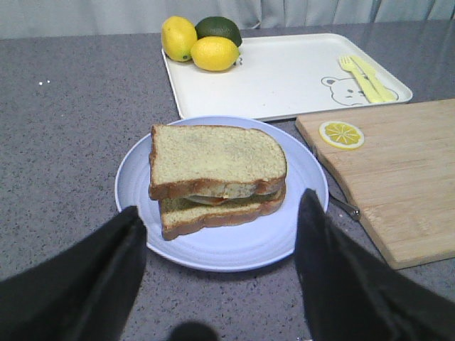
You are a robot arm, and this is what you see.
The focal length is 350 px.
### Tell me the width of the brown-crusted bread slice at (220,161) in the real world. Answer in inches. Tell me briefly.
Looks like 5 in.

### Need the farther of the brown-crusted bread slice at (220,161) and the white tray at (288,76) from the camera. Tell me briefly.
It would be the white tray.

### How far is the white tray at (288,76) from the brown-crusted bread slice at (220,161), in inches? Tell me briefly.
Around 12 in.

